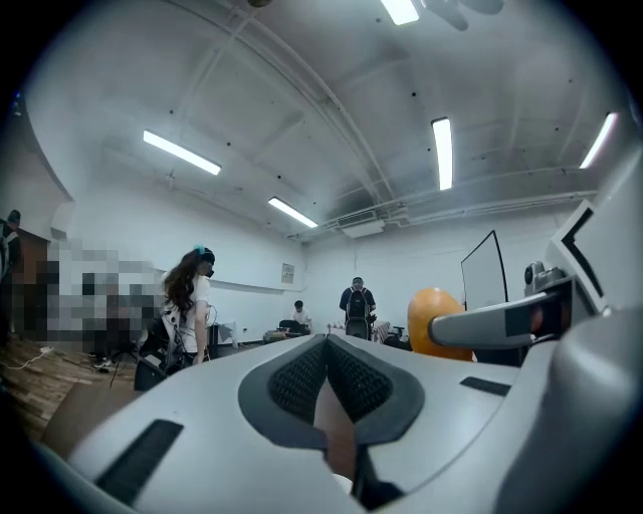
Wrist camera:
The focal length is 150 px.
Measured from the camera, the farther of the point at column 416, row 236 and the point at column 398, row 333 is the point at column 416, row 236.
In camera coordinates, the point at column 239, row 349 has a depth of 9.4 feet.
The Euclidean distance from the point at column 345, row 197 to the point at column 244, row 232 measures 8.8 feet.
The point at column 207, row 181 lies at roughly 8.4 feet from the camera.
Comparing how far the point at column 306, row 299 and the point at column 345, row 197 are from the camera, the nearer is the point at column 345, row 197.
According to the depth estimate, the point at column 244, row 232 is 12.0 feet from the camera.
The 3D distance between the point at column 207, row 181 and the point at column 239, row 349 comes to 12.3 feet.
